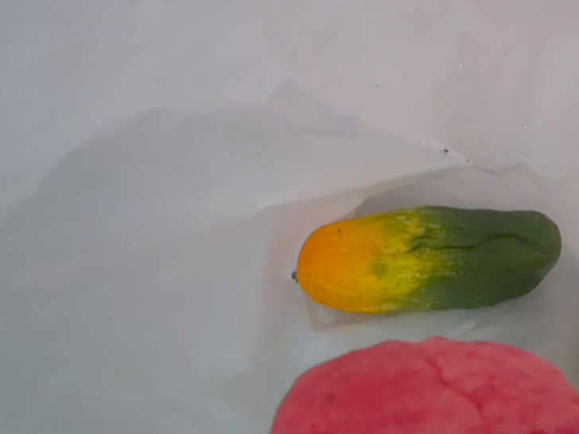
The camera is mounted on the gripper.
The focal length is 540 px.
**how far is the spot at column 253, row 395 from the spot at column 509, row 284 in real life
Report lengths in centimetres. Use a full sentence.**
A straight line from the spot at column 509, row 284 to the spot at column 253, row 395 would be 13.0 centimetres long.

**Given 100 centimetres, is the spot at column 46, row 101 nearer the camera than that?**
yes

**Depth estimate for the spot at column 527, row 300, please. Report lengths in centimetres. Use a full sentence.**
The depth of the spot at column 527, row 300 is 25.6 centimetres.

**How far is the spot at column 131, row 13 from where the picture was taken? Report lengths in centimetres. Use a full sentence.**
By my estimate, the spot at column 131, row 13 is 40.1 centimetres from the camera.

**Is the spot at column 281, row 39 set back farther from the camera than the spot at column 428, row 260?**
yes

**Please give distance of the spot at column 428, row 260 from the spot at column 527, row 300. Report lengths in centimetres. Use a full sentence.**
The spot at column 428, row 260 and the spot at column 527, row 300 sit about 7.1 centimetres from each other.

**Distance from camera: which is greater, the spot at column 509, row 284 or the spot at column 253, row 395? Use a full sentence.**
Ranking the spot at column 509, row 284 and the spot at column 253, row 395 by depth, the farther comes out as the spot at column 253, row 395.

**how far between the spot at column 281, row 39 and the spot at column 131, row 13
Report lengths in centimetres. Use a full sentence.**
The segment joining the spot at column 281, row 39 and the spot at column 131, row 13 has a length of 9.8 centimetres.

